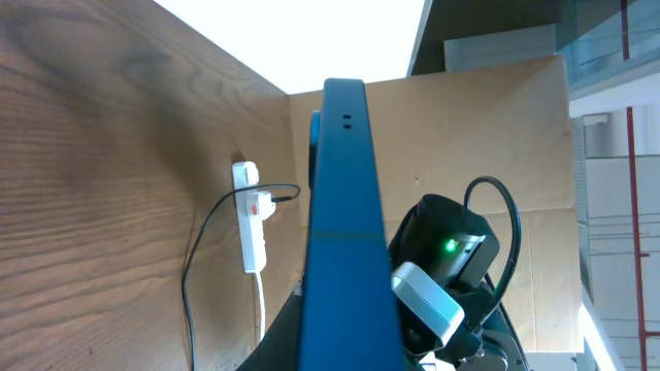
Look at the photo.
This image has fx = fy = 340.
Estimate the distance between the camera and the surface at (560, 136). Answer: 867mm
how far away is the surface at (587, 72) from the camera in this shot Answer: 2572mm
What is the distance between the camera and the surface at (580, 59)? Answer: 2633mm
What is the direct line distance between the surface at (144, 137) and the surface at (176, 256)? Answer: 152mm
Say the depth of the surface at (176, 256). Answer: 426mm
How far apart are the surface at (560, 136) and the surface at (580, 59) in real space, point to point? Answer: 2401mm
